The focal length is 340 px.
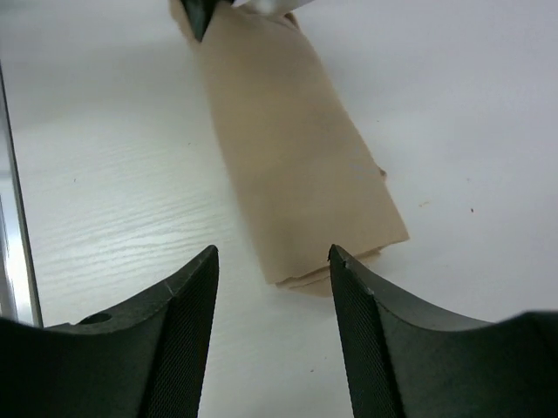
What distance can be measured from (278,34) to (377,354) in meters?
0.233

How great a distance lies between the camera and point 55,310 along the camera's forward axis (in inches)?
8.64

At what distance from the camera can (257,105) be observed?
23.6 centimetres

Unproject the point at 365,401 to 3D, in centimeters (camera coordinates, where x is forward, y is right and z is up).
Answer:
(9.6, 2.5, -5.4)

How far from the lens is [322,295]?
253 millimetres

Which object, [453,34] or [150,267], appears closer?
[150,267]

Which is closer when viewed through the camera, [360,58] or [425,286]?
[425,286]

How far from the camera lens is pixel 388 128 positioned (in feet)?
1.018

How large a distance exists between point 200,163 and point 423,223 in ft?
0.628

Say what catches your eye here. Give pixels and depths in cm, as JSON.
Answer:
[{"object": "tan shirt", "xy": [296, 157], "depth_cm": 22.9}]

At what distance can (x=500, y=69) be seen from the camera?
0.362 metres

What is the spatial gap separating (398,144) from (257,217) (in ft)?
0.525

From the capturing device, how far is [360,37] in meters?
0.337

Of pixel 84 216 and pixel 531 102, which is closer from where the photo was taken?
pixel 84 216

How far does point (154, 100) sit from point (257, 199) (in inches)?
5.11

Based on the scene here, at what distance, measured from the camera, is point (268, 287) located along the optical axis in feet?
0.816

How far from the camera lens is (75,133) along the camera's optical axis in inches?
10.10

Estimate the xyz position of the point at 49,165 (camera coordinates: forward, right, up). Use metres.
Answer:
(0.246, -0.166, 0.032)
